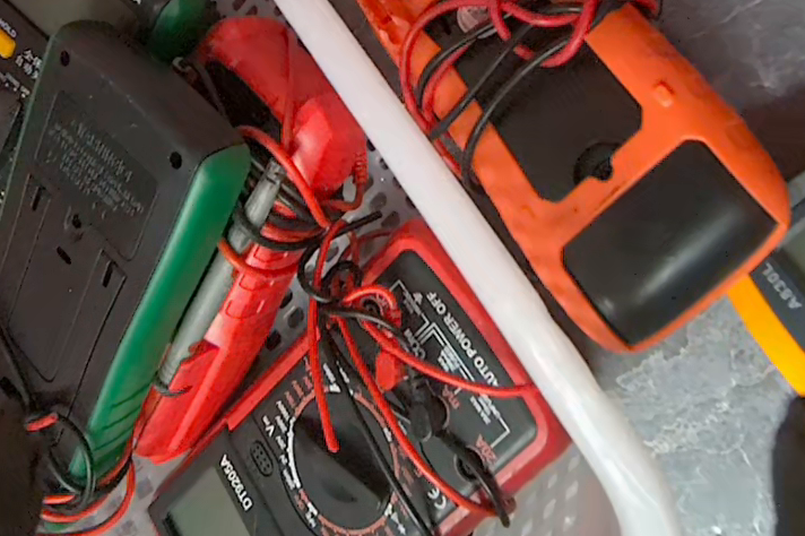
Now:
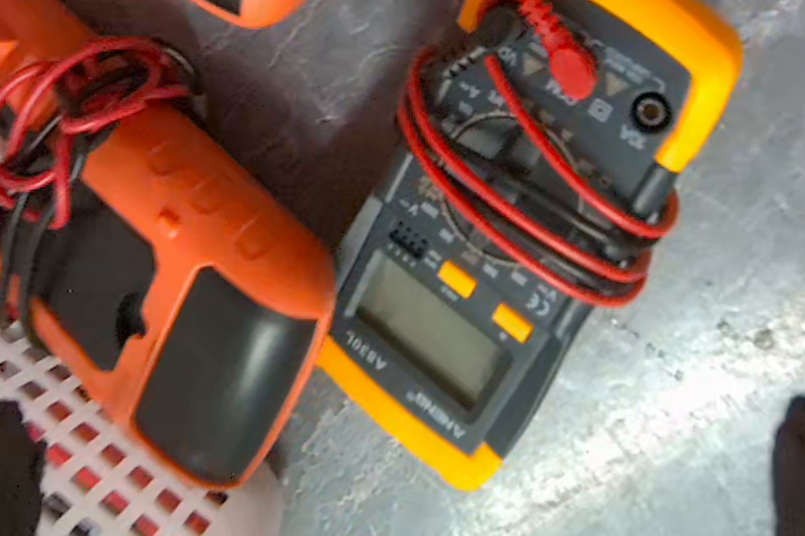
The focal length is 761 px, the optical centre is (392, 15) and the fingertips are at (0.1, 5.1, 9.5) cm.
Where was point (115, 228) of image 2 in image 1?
[602, 85]
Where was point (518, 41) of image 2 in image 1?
out of view
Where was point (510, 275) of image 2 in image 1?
out of view
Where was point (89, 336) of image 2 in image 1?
[538, 169]
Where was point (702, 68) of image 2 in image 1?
out of view
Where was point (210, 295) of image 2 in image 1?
[688, 166]
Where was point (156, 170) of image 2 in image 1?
[655, 50]
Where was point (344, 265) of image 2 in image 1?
[793, 198]
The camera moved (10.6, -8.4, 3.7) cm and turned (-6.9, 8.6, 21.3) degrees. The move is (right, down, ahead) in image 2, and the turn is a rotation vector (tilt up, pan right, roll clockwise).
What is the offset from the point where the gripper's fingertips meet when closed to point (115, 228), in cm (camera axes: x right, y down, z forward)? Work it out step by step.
Match in image 1: (602, 85)
Lens distortion: small
Without the rotation = (602, 85) rotated by (6.9, -8.6, -21.3) degrees = (480, -64)
Parallax in x = 480 - 115 = 365 px
Pixels from centre = 480 - 392 = 88 px
Depth = (focal length · move right - pixels from centre · move ahead) / parallax = (761 · 10.6 - 88 · 3.7) / 365 = (8066.6 - 325.6) / 365 = 7741 / 365 = 21.2 cm
Right of the camera ≈ -7.7 cm
Down from the camera ≈ 5.6 cm
From the fingertips = (right, down, depth) - fingertips = (-7.7, 5.6, 21.2) - (0.1, 5.1, 9.5) = (-7.8, 0.5, 11.7) cm
Would the fingertips close on that exact spot? no
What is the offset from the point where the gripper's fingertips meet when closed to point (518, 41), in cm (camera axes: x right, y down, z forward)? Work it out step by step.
Match in image 1: out of view, so can't triangulate
Depth ≈ 18.5 cm
Right of the camera = (x - centre x) · depth / focal length = (518 - 392) · 18.5 / 761 = 3.1 cm
Down from the camera = (y - centre y) · depth / focal length = (41 - 15) · 18.5 / 761 = 0.6 cm
From the fingertips = (right, down, depth) - fingertips = (3.1, 0.6, 18.5) - (0.1, 5.1, 9.5) = (3.0, -4.5, 9.0) cm
Would the fingertips close on that exact spot? no
